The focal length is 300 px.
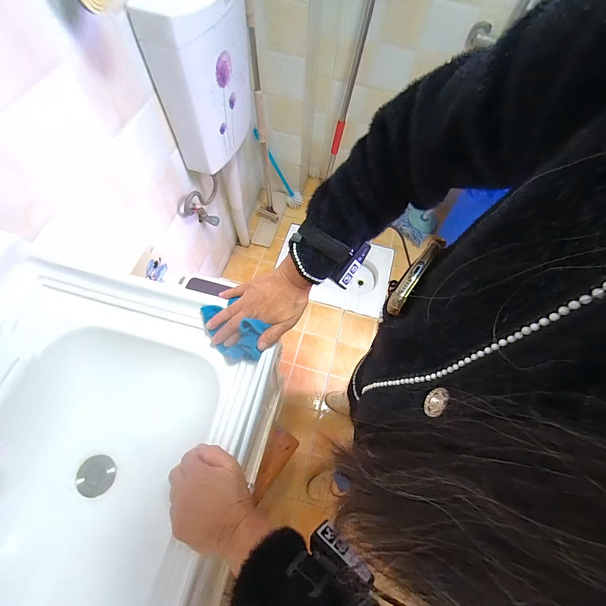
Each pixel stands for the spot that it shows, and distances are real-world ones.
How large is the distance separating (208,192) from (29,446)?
85.0cm

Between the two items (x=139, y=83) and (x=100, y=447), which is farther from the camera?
(x=139, y=83)

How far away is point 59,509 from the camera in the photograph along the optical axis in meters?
0.464

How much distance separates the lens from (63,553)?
1.441 feet

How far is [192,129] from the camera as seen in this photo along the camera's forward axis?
0.834m

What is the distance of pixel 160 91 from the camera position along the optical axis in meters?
0.727

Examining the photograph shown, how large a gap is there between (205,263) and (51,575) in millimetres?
1034

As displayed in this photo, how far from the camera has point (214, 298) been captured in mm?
471

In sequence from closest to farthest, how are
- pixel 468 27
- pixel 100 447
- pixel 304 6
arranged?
1. pixel 100 447
2. pixel 304 6
3. pixel 468 27

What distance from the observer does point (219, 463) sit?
1.191 ft

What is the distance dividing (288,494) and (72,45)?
4.375 ft

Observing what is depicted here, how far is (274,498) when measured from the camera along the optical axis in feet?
3.627

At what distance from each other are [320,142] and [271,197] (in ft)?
1.340

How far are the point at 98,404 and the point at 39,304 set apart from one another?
193 millimetres

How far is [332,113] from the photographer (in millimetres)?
1536

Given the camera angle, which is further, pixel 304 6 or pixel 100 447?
pixel 304 6

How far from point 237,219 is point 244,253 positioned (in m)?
0.188

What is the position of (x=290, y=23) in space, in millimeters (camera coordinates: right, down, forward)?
(-44, -962, 1047)

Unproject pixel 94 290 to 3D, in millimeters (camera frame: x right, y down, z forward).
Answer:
(-341, -20, 497)

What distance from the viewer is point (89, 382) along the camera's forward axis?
1.709ft

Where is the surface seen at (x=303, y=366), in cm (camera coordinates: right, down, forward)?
(0.3, 27.5, 132.0)

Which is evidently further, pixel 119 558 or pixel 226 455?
pixel 119 558

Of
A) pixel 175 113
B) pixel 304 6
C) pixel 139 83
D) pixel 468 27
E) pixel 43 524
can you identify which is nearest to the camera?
pixel 43 524
